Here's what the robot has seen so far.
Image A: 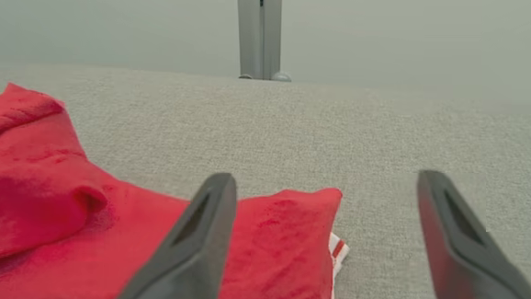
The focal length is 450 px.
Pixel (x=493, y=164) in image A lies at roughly 13.6 in from the camera.
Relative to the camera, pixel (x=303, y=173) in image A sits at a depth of 12.8 in.
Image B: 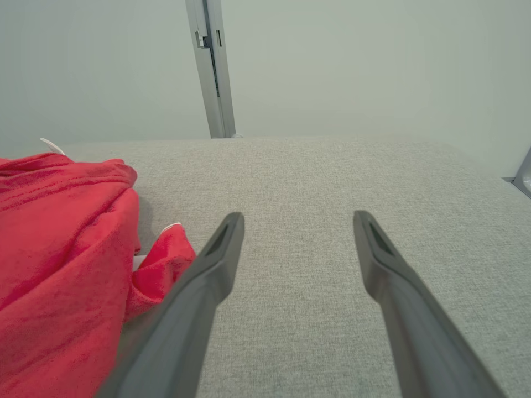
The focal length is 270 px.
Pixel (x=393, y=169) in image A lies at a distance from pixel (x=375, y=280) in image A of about 4.3 in.
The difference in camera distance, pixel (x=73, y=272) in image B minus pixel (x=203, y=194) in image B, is -6.4 in.
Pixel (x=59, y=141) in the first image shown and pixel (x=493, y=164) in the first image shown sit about 12.0 in from each other.
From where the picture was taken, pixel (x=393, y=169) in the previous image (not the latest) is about 13.1 in away.
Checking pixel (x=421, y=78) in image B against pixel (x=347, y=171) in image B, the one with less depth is pixel (x=347, y=171) in image B.
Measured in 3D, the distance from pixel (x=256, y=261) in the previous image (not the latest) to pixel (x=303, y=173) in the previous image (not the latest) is 5.8 in.
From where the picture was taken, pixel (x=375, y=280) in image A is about 9.6 in away.
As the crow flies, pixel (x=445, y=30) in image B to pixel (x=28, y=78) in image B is 41.1 in.
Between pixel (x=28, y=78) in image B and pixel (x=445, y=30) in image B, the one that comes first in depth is pixel (x=445, y=30) in image B.
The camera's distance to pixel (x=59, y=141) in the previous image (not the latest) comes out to 9.2 in.
